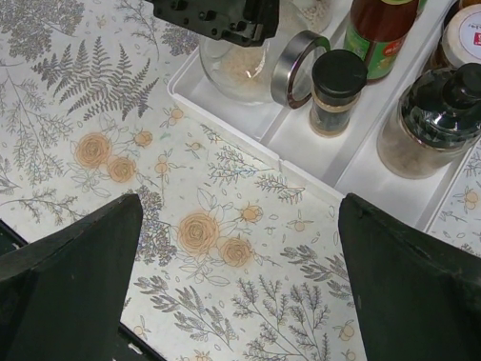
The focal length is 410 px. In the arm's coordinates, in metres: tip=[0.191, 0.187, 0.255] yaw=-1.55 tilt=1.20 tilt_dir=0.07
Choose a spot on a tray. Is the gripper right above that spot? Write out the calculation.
Tray: at (335, 163)
Where the gripper would land: (277, 251)
Offset right in the picture ≈ 0.059 m
Offset up in the picture ≈ 0.083 m
Picture right, in the arm's axes = (cos(yaw), sin(yaw)) = (cos(-1.55), sin(-1.55)) = (0.021, -1.000)
Picture up, in the arm's axes = (-sin(yaw), cos(yaw)) = (1.000, 0.021)
Move = offset right × picture right + offset up × picture up = 0.059 × (0.021, -1.000) + 0.083 × (1.000, 0.021) = (0.084, -0.057) m
Target = tip + move = (0.191, 0.187) + (0.084, -0.057) = (0.275, 0.130) m
Distance to move = √(0.084² + (-0.057)²) = 0.102 m
Lined up (within 0.02 m)? 0.102 ≥ 0.02, so no
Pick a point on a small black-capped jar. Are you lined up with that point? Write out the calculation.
Small black-capped jar: at (338, 70)
Where the gripper would land: (277, 251)
Offset right in the picture ≈ 0.057 m
Offset up in the picture ≈ 0.125 m
Picture right, in the arm's axes = (cos(yaw), sin(yaw)) = (cos(-1.55), sin(-1.55)) = (0.021, -1.000)
Picture up, in the arm's axes = (-sin(yaw), cos(yaw)) = (1.000, 0.021)
Move = offset right × picture right + offset up × picture up = 0.057 × (0.021, -1.000) + 0.125 × (1.000, 0.021) = (0.126, -0.054) m
Target = tip + move = (0.191, 0.187) + (0.126, -0.054) = (0.317, 0.133) m
Distance to move = √(0.126² + (-0.054)²) = 0.137 m
Lined up (within 0.02 m)? 0.137 ≥ 0.02, so no
